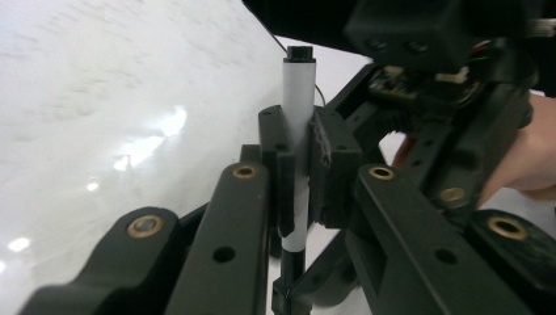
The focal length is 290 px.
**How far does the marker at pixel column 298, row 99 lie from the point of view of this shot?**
Somewhere near 10.1 centimetres.

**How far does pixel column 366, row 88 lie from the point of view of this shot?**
Somewhere near 16.2 centimetres.

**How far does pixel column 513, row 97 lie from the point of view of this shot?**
Somewhere near 11.3 centimetres.

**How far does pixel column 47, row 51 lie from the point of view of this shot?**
Somewhere near 18.4 centimetres.

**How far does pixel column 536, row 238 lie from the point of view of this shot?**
Somewhere near 6.0 centimetres.

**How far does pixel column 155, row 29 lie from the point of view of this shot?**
Somewhere near 23.2 centimetres.

